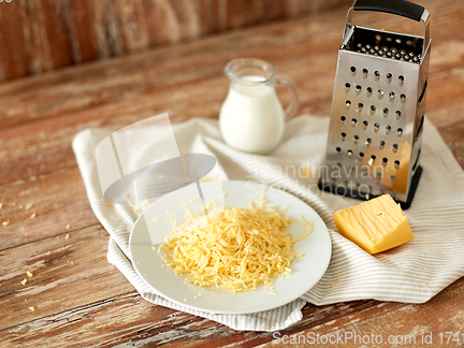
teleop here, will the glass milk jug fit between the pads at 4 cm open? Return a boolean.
False

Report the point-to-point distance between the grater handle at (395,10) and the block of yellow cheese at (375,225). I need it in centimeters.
22.0 cm

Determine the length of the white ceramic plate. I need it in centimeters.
19.9 cm

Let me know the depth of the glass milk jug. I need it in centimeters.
94.5 cm

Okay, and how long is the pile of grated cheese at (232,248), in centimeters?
14.8 cm

